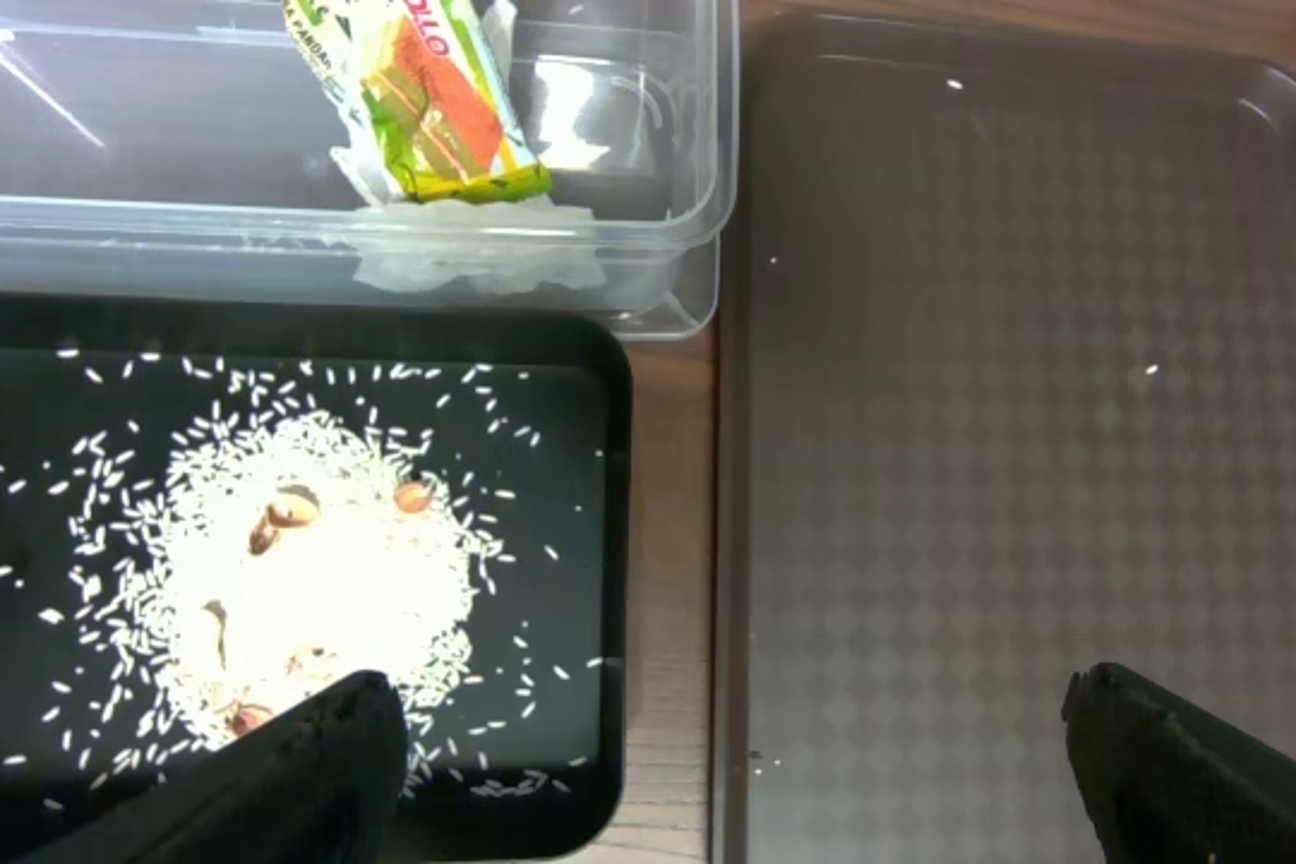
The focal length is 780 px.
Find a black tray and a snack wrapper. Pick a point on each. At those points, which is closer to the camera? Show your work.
Black tray: pixel (44, 406), depth ≈ 29.3 cm
Snack wrapper: pixel (397, 51), depth ≈ 25.0 cm
Depths: 25.0 < 29.3
Closer: snack wrapper
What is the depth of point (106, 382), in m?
0.297
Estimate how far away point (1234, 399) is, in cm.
35.6
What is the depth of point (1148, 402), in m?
0.351
